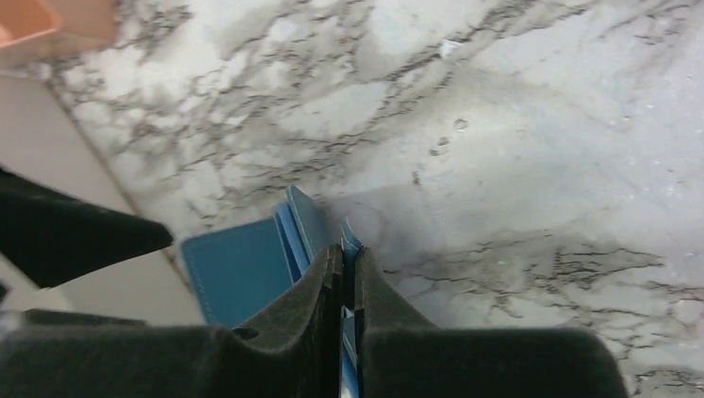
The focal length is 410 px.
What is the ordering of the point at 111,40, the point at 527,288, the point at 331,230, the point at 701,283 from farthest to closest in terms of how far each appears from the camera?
the point at 111,40, the point at 331,230, the point at 527,288, the point at 701,283

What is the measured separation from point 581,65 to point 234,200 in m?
0.22

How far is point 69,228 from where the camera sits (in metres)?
0.21

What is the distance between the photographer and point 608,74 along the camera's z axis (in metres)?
0.16

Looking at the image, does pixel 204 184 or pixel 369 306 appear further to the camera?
pixel 204 184

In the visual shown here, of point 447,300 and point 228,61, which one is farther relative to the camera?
point 228,61

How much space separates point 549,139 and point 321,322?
0.14 meters

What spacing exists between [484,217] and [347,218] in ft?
0.26

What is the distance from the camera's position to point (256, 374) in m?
0.04

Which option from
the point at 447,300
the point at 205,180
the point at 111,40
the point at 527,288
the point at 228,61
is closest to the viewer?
the point at 527,288

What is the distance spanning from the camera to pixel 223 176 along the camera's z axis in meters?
0.29

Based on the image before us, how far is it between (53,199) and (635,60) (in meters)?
0.27

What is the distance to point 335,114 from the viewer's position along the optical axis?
0.23 metres

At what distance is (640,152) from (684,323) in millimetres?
70

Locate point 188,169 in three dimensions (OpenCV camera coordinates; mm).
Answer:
(-121, -21, 305)

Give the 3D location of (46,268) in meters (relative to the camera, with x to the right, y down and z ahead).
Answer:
(-0.158, 0.036, 0.214)

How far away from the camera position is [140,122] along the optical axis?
1.082ft

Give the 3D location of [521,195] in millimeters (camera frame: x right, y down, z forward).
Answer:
(77, -2, 184)

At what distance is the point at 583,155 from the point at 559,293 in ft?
0.20

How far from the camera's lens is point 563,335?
0.03 m

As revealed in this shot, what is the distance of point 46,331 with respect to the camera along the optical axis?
0.03 metres

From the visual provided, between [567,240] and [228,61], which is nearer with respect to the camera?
[567,240]

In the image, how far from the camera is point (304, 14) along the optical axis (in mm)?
236
